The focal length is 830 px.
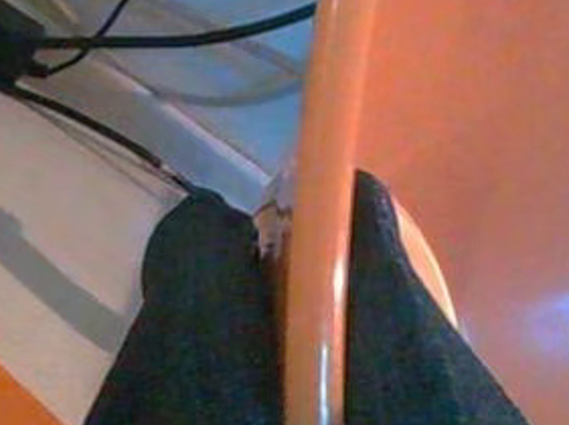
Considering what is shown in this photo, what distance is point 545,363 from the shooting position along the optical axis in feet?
0.705

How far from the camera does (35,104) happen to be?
0.466 m

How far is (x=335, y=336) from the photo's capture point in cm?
6.5

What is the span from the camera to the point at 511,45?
0.175 metres

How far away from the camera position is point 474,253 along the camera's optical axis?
20.3 centimetres

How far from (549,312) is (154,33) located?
332 millimetres

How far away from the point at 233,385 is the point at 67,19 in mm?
452

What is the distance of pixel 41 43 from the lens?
0.452 metres

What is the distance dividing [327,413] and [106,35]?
0.447 m

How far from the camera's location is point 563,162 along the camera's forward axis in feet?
0.661

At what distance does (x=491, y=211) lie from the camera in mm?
200

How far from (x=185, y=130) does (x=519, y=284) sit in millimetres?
340

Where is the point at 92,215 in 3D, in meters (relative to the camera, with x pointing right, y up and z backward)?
(-0.097, -0.002, -0.407)

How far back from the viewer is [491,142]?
0.626 feet

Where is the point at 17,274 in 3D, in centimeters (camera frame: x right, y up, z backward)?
(-10.7, -2.5, -32.1)

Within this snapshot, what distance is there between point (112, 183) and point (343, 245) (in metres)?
0.400

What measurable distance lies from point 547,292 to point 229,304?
0.159 meters

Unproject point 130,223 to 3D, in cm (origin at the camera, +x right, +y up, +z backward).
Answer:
(-8.2, -0.6, -43.0)
